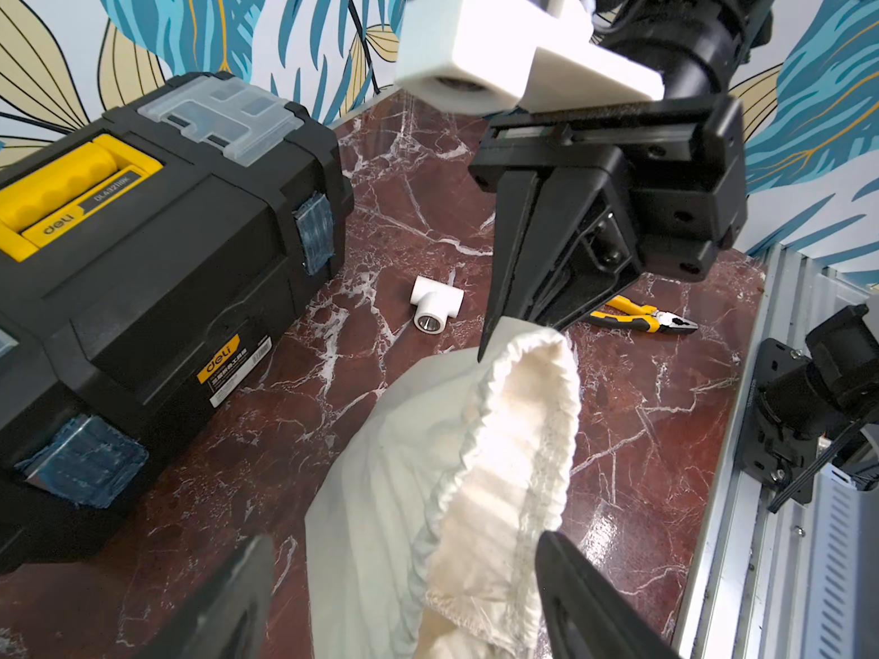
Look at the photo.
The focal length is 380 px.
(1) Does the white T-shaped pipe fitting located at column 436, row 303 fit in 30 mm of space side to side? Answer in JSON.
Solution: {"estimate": false}
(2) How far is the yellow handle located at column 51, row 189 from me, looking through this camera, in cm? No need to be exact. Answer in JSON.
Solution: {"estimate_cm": 29}
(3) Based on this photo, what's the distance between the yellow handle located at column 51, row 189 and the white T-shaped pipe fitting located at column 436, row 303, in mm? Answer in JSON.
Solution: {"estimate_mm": 357}
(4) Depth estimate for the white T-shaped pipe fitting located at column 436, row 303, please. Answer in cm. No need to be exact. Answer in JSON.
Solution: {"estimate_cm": 45}
